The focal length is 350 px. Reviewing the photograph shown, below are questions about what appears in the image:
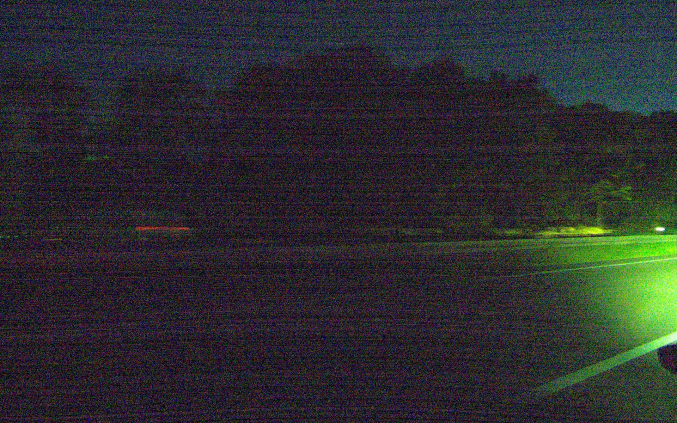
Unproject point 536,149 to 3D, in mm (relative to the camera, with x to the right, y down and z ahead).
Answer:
(20394, -6513, 36327)

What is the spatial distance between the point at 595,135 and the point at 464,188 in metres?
19.7

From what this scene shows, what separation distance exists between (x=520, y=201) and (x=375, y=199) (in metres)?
18.4

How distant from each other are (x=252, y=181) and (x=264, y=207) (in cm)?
1670

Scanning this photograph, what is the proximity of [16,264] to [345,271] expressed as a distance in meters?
5.38

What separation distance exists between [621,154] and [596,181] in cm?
475

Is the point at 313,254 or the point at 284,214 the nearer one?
the point at 313,254

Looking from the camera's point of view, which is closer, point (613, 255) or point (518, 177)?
point (613, 255)

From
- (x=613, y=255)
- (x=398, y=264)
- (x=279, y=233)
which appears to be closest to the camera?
(x=398, y=264)

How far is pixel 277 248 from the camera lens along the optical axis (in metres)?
6.71

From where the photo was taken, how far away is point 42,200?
33436 mm

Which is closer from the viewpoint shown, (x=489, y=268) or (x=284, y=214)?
(x=489, y=268)

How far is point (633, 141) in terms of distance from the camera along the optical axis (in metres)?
48.2

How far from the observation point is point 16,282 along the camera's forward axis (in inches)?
196

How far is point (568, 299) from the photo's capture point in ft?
20.9

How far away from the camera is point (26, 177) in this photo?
38565 millimetres

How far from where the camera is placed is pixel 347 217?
36149 millimetres

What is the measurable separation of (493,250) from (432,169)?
24915 millimetres

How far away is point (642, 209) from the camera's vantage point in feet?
181

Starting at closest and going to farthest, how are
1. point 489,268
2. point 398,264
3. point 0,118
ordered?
point 398,264 < point 489,268 < point 0,118

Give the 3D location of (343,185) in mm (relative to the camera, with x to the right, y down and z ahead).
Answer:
(229, -3103, 39929)

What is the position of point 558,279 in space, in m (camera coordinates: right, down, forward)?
(5.17, 1.50, 8.27)

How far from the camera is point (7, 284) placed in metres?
5.29
